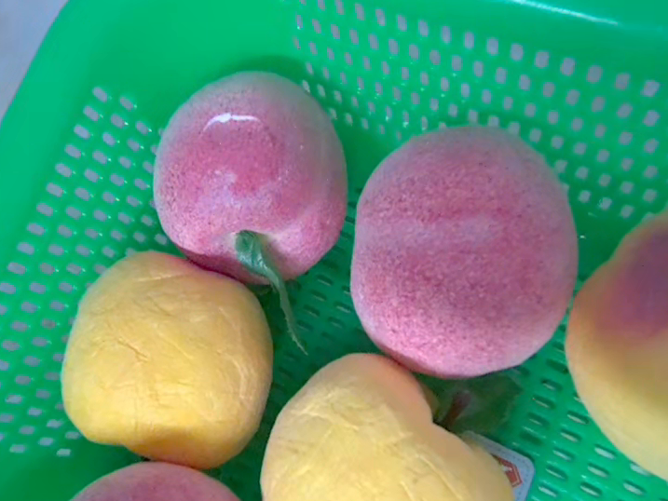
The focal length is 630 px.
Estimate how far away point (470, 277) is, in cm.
17.9
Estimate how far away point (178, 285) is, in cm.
21.5
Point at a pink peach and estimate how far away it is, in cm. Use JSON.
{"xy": [461, 223], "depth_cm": 18.0}
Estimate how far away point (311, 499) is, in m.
0.178
